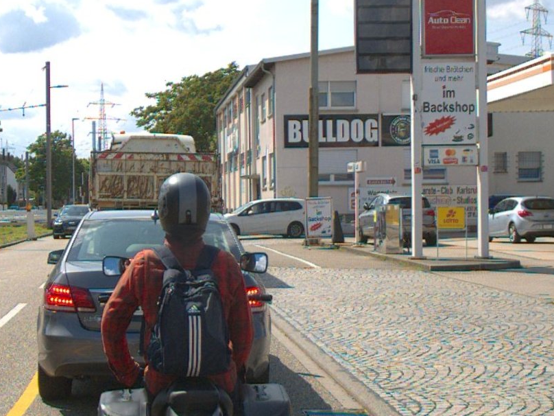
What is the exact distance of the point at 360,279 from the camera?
21335 millimetres

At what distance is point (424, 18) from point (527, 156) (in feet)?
122

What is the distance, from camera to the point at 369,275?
73.0 ft

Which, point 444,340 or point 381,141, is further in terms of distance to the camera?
point 381,141

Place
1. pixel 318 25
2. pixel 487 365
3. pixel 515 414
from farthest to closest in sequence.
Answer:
pixel 318 25 → pixel 487 365 → pixel 515 414

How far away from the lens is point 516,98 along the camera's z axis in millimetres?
33927

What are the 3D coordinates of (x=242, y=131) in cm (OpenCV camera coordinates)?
(-214, -442, 6727)

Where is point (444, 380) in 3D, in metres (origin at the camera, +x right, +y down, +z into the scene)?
(1.44, 1.41, 9.71)

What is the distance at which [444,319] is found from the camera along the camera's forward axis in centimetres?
1415

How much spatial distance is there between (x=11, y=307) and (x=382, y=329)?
19.1 feet

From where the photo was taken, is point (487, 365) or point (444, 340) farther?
point (444, 340)

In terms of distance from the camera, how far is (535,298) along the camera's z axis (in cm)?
1665

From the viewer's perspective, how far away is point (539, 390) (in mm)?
9030

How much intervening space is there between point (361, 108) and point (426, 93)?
79.7 ft

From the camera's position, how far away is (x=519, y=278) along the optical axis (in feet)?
69.6

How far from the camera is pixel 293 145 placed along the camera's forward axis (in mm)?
49965

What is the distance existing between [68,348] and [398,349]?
4803mm

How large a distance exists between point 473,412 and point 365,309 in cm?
736

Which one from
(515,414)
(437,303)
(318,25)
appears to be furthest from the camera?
(318,25)

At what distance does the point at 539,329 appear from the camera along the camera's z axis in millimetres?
12739

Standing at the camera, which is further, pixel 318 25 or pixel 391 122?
pixel 391 122

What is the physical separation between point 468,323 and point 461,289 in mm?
4693

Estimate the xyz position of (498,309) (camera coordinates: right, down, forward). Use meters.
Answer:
(2.95, 1.30, 15.13)
